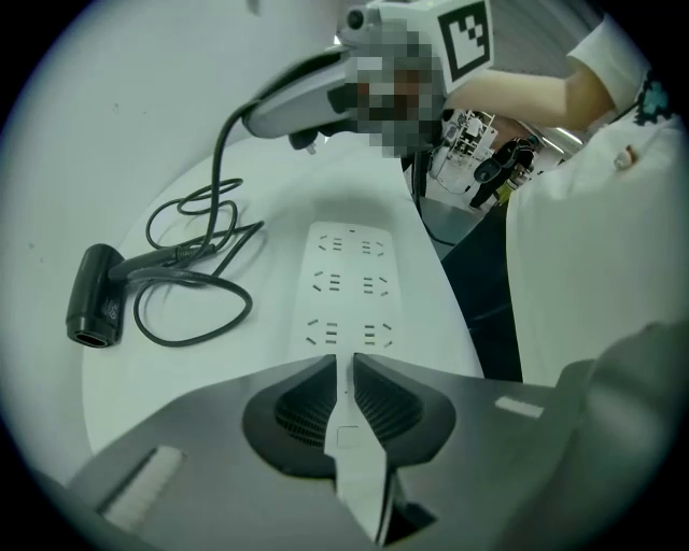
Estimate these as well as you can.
closer to camera: the spot at [226, 367] or the spot at [218, 215]? the spot at [226, 367]
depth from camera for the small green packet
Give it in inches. can't see any small green packet
Find the power strip and give the pixel. [348, 285]
